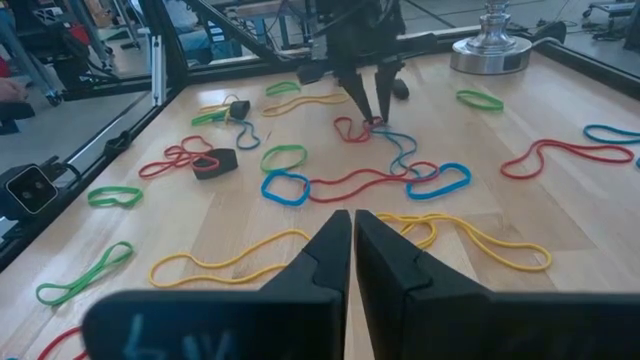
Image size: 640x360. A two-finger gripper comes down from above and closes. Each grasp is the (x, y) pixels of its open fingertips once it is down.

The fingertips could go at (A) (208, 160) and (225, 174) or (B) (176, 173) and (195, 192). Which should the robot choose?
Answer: A

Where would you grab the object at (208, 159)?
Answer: [[188, 178], [245, 159]]

